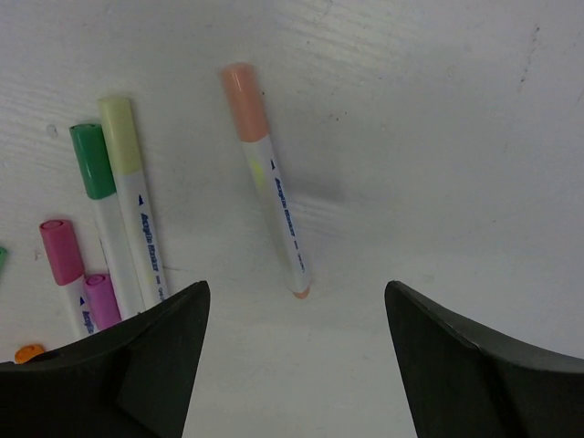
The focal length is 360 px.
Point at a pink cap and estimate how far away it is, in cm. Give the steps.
Location: (57, 233)
Edges: (53, 220), (71, 281)
Size in pixels = sqrt((71 - 53)^2 + (281 - 220)^2) = 64 px
Physical size ≈ 3.1 cm
Depth = focal length * physical size / size in pixels = 360 * 3.1 / 64 = 17.4 cm
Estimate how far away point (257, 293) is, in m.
0.208
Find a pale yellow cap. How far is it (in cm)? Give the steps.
Location: (116, 118)
Edges: (112, 97), (127, 174)
Size in pixels = sqrt((127 - 112)^2 + (174 - 97)^2) = 78 px
Physical size ≈ 3.2 cm
Depth = focal length * physical size / size in pixels = 360 * 3.2 / 78 = 14.8 cm
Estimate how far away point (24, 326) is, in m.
0.195
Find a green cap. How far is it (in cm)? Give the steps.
Location: (88, 136)
Edges: (84, 124), (104, 197)
Size in pixels = sqrt((104 - 84)^2 + (197 - 124)^2) = 76 px
Physical size ≈ 3.2 cm
Depth = focal length * physical size / size in pixels = 360 * 3.2 / 76 = 15.2 cm
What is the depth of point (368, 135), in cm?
17.1
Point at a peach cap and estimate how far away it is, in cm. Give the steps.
Location: (240, 84)
Edges: (234, 63), (255, 141)
Size in pixels = sqrt((255 - 234)^2 + (141 - 63)^2) = 81 px
Physical size ≈ 3.2 cm
Depth = focal length * physical size / size in pixels = 360 * 3.2 / 81 = 14.2 cm
